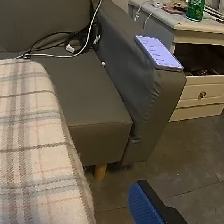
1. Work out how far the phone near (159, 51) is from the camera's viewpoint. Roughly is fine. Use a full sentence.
From where the picture was taken, the phone near (159, 51) is about 58 centimeters away.
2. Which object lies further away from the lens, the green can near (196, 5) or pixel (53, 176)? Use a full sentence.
Of the green can near (196, 5) and pixel (53, 176), the one sitting further away is the green can near (196, 5).
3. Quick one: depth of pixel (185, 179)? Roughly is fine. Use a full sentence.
Relative to the camera, pixel (185, 179) sits at a depth of 82 centimeters.
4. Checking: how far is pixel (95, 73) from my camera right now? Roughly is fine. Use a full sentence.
From where the picture was taken, pixel (95, 73) is about 75 centimeters away.
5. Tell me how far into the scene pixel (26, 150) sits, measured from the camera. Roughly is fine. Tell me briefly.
The distance from the camera to pixel (26, 150) is 21 centimeters.
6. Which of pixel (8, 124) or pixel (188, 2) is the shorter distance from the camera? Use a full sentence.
Pixel (8, 124) and pixel (188, 2) differ in depth, and the closer of them is pixel (8, 124).
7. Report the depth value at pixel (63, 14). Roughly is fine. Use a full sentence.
From where the picture was taken, pixel (63, 14) is about 84 centimeters away.
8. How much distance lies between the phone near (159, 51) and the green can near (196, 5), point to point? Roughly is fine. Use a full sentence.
Measured in 3D, the distance from the phone near (159, 51) to the green can near (196, 5) is 36 centimeters.
